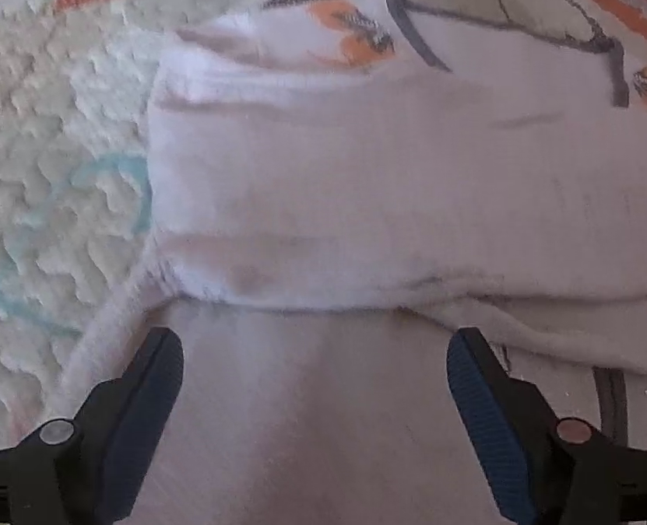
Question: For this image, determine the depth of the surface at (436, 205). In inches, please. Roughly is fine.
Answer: About 8 inches.

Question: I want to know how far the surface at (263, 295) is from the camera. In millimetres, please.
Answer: About 160 millimetres.

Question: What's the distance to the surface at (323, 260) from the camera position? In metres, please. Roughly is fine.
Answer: About 0.16 metres.

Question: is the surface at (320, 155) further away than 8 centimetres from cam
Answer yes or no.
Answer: Yes.

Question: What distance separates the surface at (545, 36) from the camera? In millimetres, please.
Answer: About 278 millimetres.

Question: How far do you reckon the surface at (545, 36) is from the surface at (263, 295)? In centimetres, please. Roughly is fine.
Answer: About 27 centimetres.

